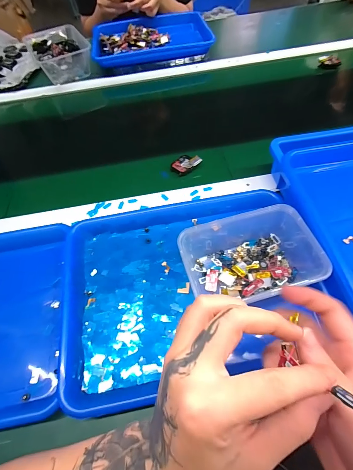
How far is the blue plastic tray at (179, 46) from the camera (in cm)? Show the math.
Opposite edges: (91, 51), (213, 33)
Actual size ≈ 35.8 cm
Size in the image = √((213 - 91)² + (51 - 33)²) = 123 px
Focal length ≈ 250 px
Depth = focal length × actual size / size in the image = 250 × 35.8 / 123 = 72.8 cm
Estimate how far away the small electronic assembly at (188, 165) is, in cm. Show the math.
Opposite edges: (174, 172), (197, 155)
Actual size ≈ 5.4 cm
Size in the image = √((197 - 174)² + (172 - 155)²) = 29 px
Depth = focal length × actual size / size in the image = 250 × 5.4 / 29 = 46.6 cm
